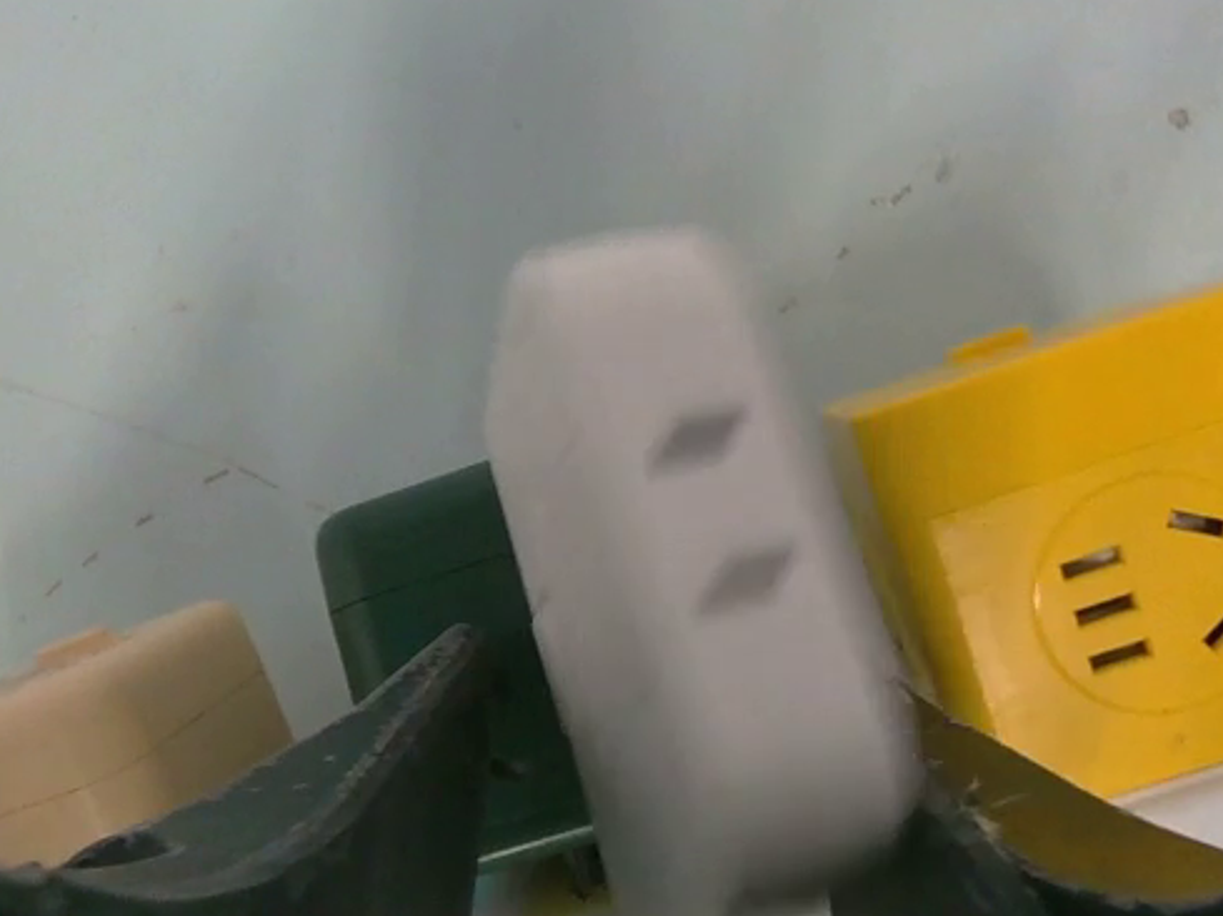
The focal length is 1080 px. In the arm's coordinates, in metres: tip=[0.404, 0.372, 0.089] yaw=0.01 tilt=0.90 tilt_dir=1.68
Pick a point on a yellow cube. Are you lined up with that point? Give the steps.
Yellow cube: pixel (1104, 486)
Going straight down, the gripper lands at: (647, 651)
Offset right in the picture ~ 0.057 m
Offset up in the picture ~ 0.021 m
Picture right, in the arm's axes = (cos(yaw), sin(yaw)) = (cos(0.01), sin(0.01)) = (1.000, 0.010)
Picture up, in the arm's axes = (-sin(yaw), cos(yaw)) = (-0.010, 1.000)
Move = offset right * picture right + offset up * picture up = 0.057 * (1.000, 0.010) + 0.021 * (-0.010, 1.000) = (0.057, 0.022) m
Goal = tip + move = (0.404, 0.372) + (0.057, 0.022) = (0.461, 0.394) m
Distance to move = sqrt(0.057**2 + 0.022**2) = 0.061 m
Lined up (within 0.02 m)? 0.061 >= 0.02, so no
